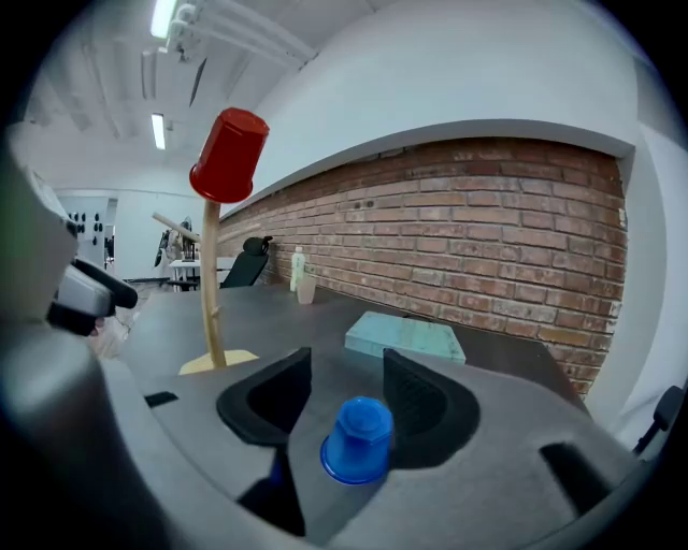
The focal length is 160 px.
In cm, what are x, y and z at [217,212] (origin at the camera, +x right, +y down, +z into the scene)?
(-16.0, -7.3, 16.5)

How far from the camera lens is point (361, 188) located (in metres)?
0.733

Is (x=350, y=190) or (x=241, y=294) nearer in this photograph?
(x=241, y=294)

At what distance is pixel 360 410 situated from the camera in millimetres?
118

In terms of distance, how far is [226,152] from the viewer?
0.104m

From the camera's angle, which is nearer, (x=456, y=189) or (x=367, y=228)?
(x=456, y=189)

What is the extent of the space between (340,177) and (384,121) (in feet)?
1.246

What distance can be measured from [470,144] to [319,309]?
0.841m

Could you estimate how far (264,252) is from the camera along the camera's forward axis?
1.141 meters

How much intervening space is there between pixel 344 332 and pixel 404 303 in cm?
31.5

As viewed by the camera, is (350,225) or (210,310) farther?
(350,225)

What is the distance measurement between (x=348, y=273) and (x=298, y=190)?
0.737 metres

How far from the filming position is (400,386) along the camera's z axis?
0.080m

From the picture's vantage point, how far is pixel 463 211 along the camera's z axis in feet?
1.543

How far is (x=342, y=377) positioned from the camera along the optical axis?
249 millimetres

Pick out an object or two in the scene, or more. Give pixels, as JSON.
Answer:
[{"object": "unpinched blue cup", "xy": [357, 444]}]

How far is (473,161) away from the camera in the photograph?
1.388ft

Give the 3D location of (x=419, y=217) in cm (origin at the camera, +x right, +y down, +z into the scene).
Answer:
(28.5, -20.4, 57.2)
